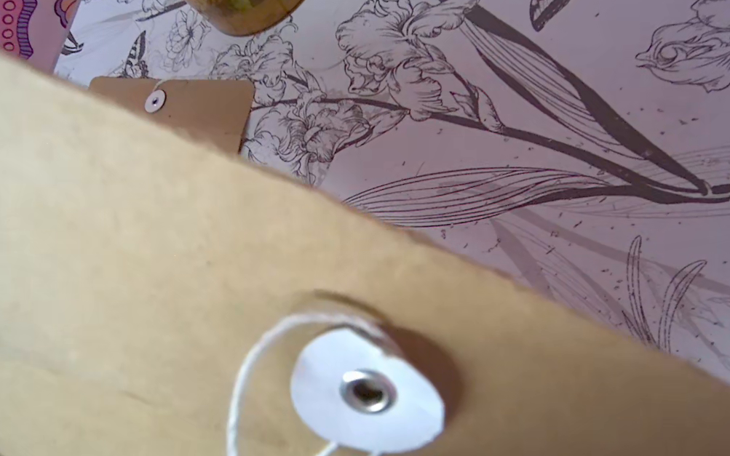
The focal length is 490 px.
### Can you tell if the spot at x=423, y=23 is more than 0.29 m away from the camera?
A. Yes
B. No
A

### What's the range from the camera to the spot at x=141, y=418?
A. 0.051 m
B. 0.088 m
B

### Range to the spot at x=676, y=394?
A. 0.064 m
B. 0.124 m
A

### depth of the spot at x=661, y=401
A. 0.065 m
B. 0.095 m
C. 0.138 m
A

